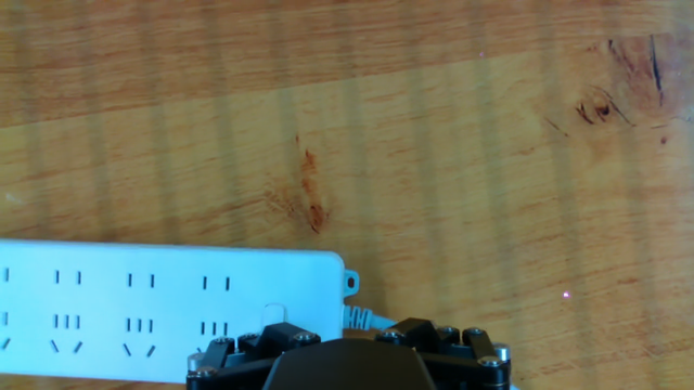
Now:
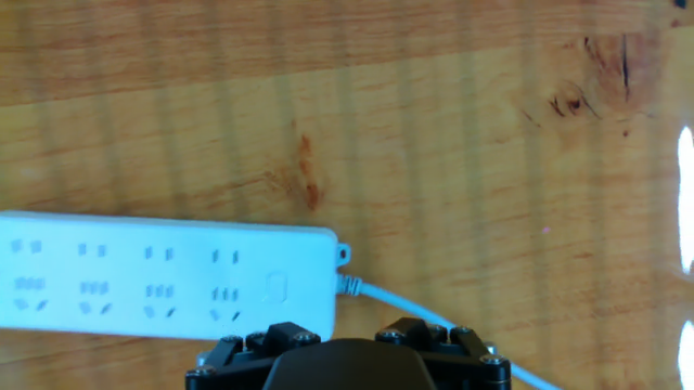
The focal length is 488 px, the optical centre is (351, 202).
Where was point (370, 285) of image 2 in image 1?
[382, 318]
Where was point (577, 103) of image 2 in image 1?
[606, 109]
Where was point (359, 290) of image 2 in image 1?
[369, 324]
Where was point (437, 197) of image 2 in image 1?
[456, 216]
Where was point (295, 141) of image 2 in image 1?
[298, 157]
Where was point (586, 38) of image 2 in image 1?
[610, 40]
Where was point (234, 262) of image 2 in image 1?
[225, 290]
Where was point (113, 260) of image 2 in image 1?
[92, 288]
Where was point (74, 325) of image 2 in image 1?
[44, 366]
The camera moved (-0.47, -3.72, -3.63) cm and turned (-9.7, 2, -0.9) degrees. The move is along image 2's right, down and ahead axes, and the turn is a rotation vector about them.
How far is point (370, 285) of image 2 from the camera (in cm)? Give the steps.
In image 1: (382, 318)
Lens distortion: small
With the camera's turn undone = (382, 318) rotated by (9.7, -2, 0.9) degrees = (363, 234)
Shift in y = 234 − 285 = -51 px
Pixels from centre = 234 − 202 = 32 px
Depth = (focal length × move down − pixels from centre × move ahead) / shift = (488 × (-3.72) − 32 × (-3.63)) / (-51) = (-1815.36 − (-116.16)) / (-51) = -1699.2 / (-51) = 33.3 cm
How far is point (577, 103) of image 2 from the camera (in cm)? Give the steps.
In image 1: (606, 109)
Lens distortion: small
With the camera's turn undone = (606, 109) rotated by (9.7, -2, 0.9) degrees = (598, 26)
Shift in y = 26 − 103 = -77 px
Pixels from centre = 26 − 202 = -176 px
Depth = (focal length × move down − pixels from centre × move ahead) / shift = (488 × (-3.72) − (-176) × (-3.63)) / (-77) = (-1815.36 − 638.88) / (-77) = -2454.24 / (-77) = 31.9 cm
